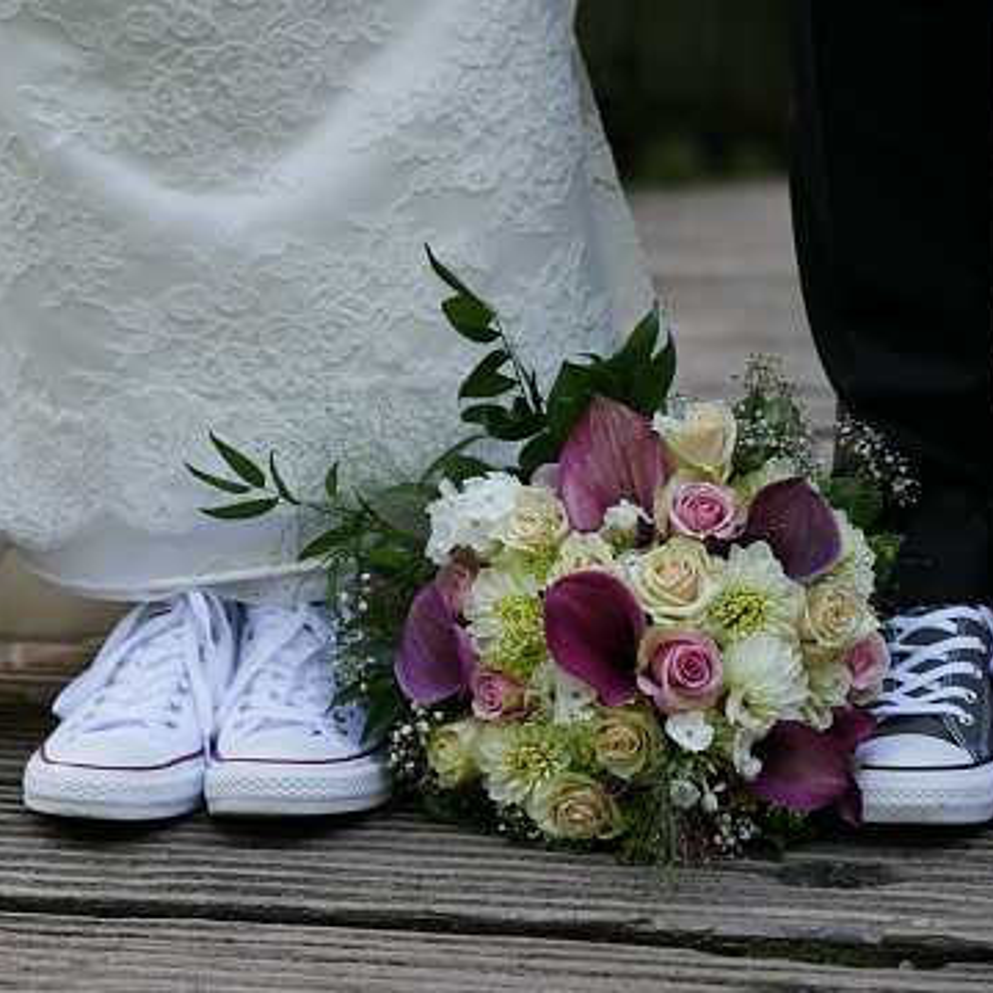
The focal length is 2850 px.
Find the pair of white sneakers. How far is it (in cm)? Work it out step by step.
Location: (208, 721)
Opposite edges: (48, 737), (362, 710)
Apparent size = √((362 - 48)² + (737 - 710)²) = 315 px
Actual size ≈ 17.5 cm
Distance from the camera = focal length · actual size / apparent size = 2850 · 17.5 / 315 = 158.3 cm
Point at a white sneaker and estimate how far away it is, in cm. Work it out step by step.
Location: (139, 715)
Opposite edges: (73, 815), (219, 599)
Apparent size = √((219 - 73)² + (815 - 599)²) = 261 px
Actual size ≈ 14.5 cm
Distance from the camera = focal length · actual size / apparent size = 2850 · 14.5 / 261 = 158.3 cm
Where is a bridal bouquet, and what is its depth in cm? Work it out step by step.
Location: (616, 602)
Opposite edges: (219, 514), (886, 663)
Apparent size = √((886 - 219)² + (663 - 514)²) = 683 px
Actual size ≈ 36.5 cm
Distance from the camera = focal length · actual size / apparent size = 2850 · 36.5 / 683 = 152.3 cm
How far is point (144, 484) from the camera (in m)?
1.63
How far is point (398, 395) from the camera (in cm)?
163.1
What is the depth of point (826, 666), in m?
1.53
